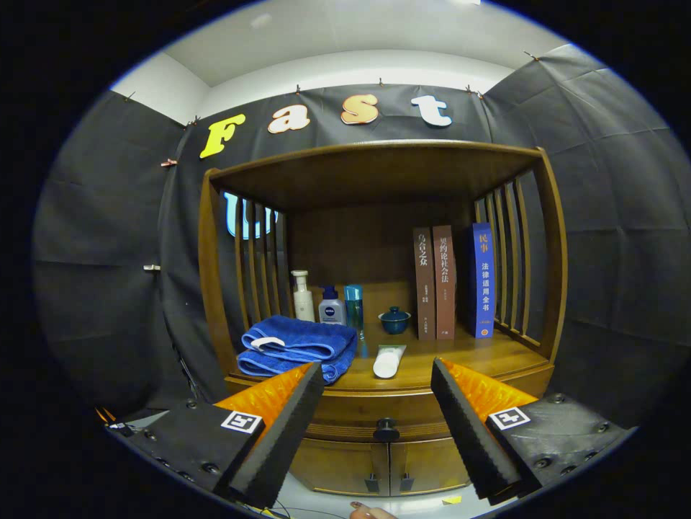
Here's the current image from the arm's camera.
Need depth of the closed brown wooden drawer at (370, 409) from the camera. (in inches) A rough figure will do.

approximately 10 in

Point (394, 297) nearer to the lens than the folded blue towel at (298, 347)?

no

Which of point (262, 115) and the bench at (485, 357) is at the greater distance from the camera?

point (262, 115)

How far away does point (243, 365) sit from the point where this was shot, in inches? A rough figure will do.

approximately 12 in

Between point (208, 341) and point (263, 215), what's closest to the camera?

point (263, 215)

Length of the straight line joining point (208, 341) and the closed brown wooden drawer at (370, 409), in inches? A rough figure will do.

approximately 43 in

